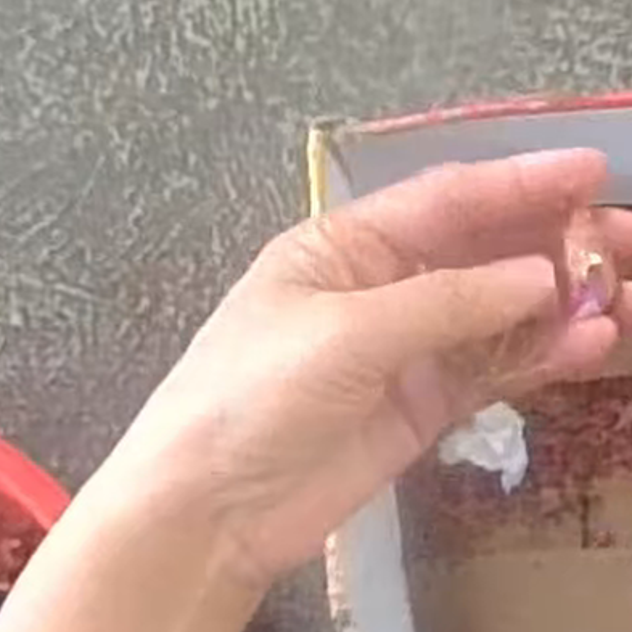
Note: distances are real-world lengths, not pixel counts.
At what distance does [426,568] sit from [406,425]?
1.452 feet

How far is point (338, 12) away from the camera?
84.4cm

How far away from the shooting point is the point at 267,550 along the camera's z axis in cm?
32.1

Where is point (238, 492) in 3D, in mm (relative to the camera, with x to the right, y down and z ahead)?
(-19, 44, 308)

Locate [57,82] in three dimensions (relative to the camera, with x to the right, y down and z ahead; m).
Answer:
(-0.172, -0.155, 0.863)

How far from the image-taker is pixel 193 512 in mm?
305

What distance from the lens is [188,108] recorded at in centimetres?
84.7

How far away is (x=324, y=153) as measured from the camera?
65.7 cm

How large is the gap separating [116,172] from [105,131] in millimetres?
29

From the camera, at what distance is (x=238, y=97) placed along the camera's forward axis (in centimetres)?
84.4

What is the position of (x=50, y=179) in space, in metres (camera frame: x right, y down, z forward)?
(-0.176, -0.090, 0.855)

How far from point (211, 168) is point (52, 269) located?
12.7cm

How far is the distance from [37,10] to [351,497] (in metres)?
0.625

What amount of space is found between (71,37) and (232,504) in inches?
24.39

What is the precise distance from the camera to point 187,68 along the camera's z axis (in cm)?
85.2

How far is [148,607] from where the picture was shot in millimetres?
309

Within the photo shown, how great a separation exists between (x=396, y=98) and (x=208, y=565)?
56.0 cm

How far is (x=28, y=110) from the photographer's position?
86.3cm
